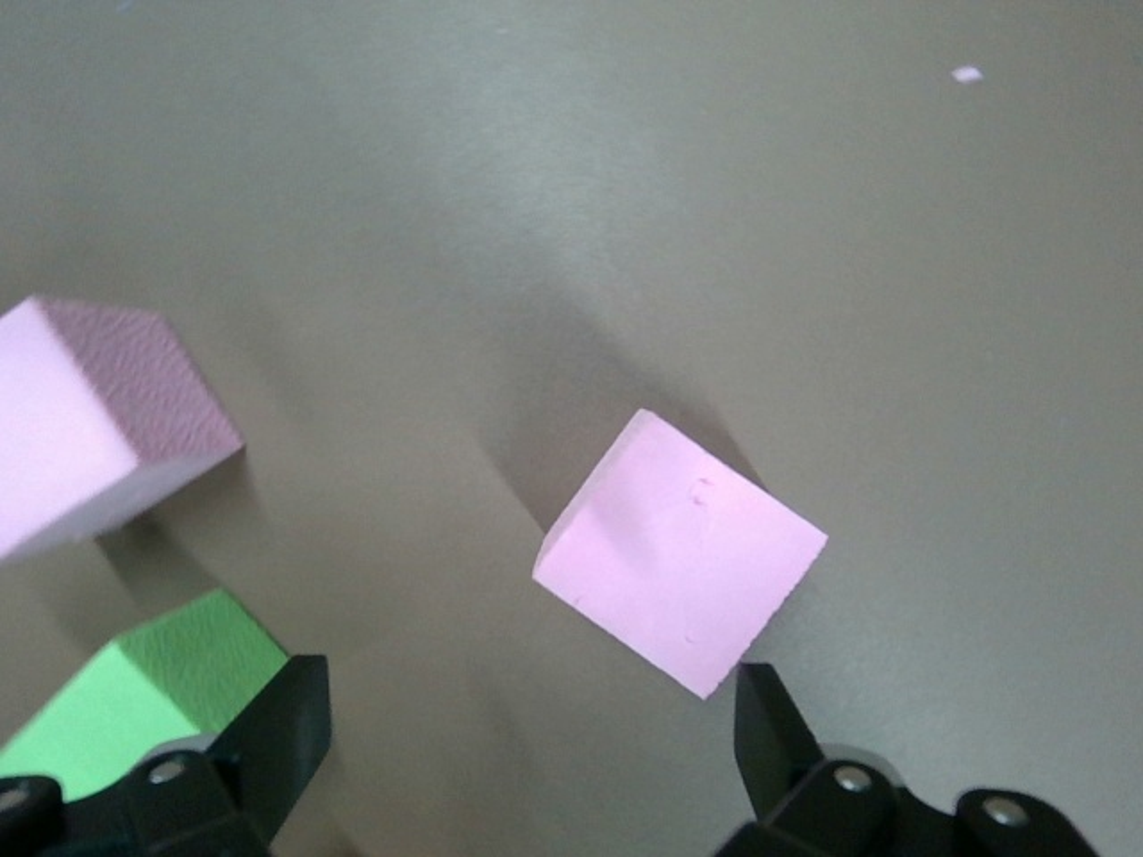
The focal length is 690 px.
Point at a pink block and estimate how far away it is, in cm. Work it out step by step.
Position in the image: (672, 552)
Edges: (617, 636), (734, 472)
Size in pixels = √((734 − 617)² + (636 − 472)²) = 201 px
Actual size ≈ 5.9 cm
Distance from the camera = focal length × actual size ÷ size in pixels = 690 × 5.9 ÷ 201 = 20.3 cm
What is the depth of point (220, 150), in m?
0.255
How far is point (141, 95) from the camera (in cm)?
25.5
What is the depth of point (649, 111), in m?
0.248
